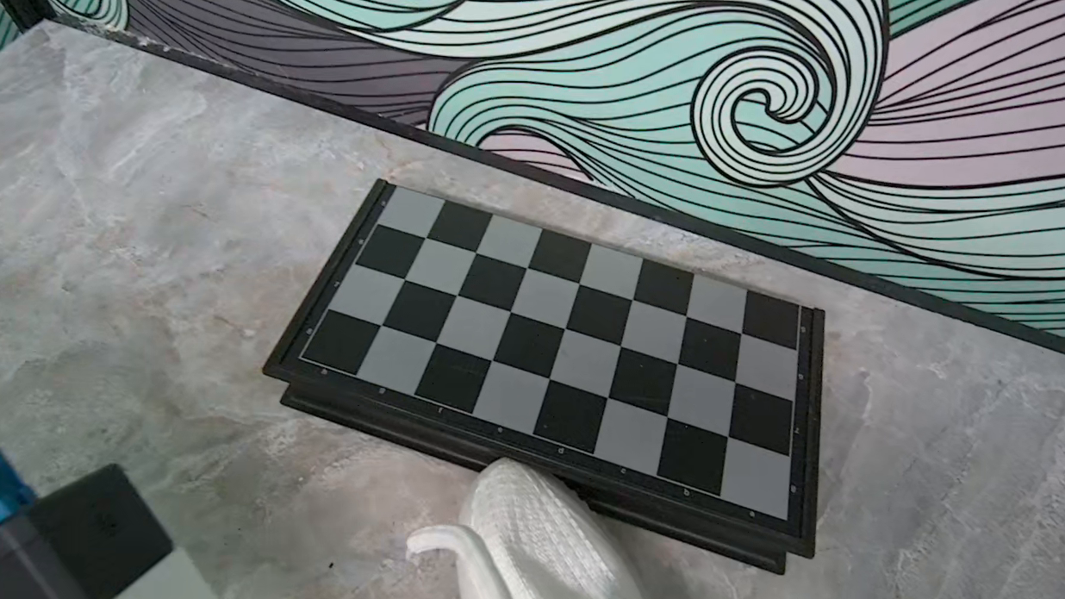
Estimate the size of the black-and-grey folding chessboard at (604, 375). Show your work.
Real size ≈ 31.8 cm
Endpoints: (318, 279), (817, 447)
Size in pixels = √((817 - 318)² + (447 - 279)²) = 527 px
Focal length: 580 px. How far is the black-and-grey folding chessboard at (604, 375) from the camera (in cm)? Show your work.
Distance = focal length · real size / size in pixels = 580 · 31.8 / 527 = 35.0 cm
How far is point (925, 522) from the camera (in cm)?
35.3
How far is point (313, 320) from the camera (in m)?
0.356
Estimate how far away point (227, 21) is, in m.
0.530
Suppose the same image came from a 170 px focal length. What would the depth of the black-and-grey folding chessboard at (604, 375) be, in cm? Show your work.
Distance = focal length · real size / size in pixels = 170 · 31.8 / 527 = 10.3 cm
